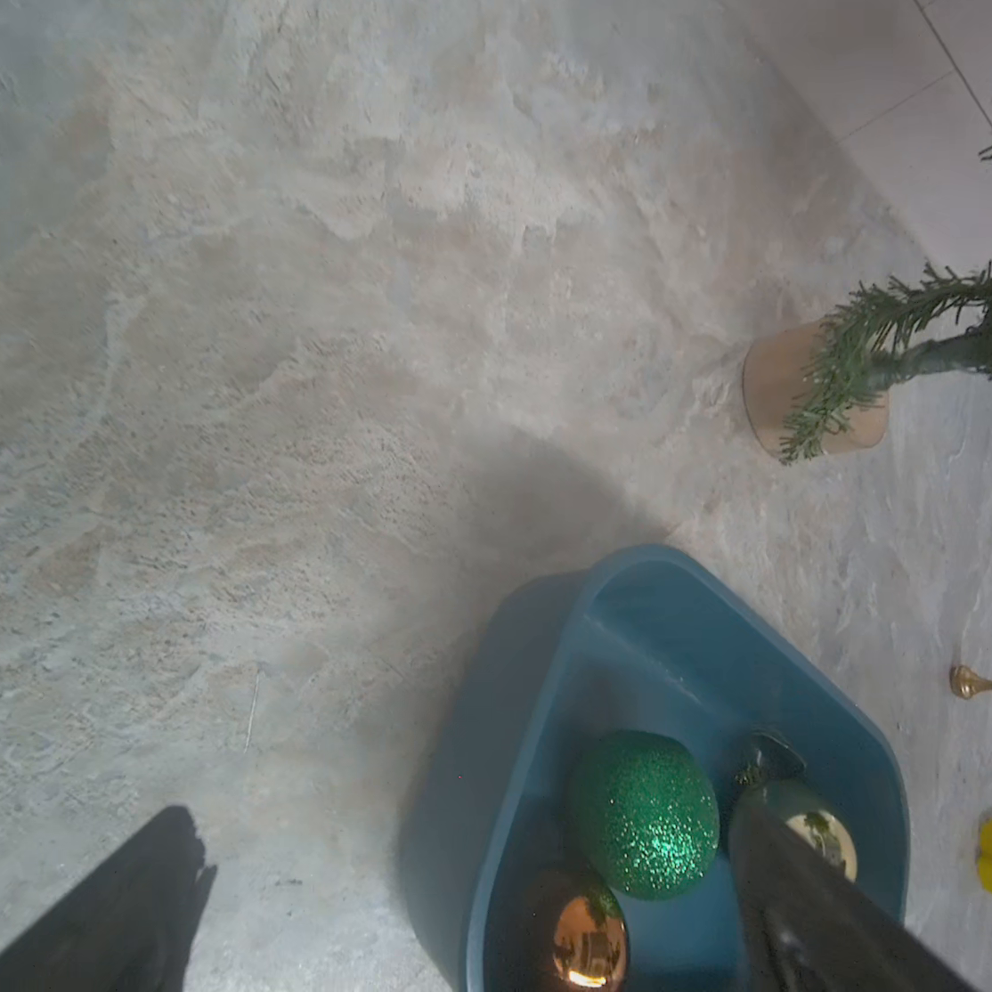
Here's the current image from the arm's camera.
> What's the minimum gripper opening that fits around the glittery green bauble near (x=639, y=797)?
The estimated width of the glittery green bauble near (x=639, y=797) is 5.4 cm.
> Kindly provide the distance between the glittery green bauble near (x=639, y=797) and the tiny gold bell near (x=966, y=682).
The direct distance between the glittery green bauble near (x=639, y=797) and the tiny gold bell near (x=966, y=682) works out to 42.2 cm.
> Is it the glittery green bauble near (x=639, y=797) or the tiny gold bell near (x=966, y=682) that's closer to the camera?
Of the two, the glittery green bauble near (x=639, y=797) and the tiny gold bell near (x=966, y=682), the one nearest the camera is the glittery green bauble.
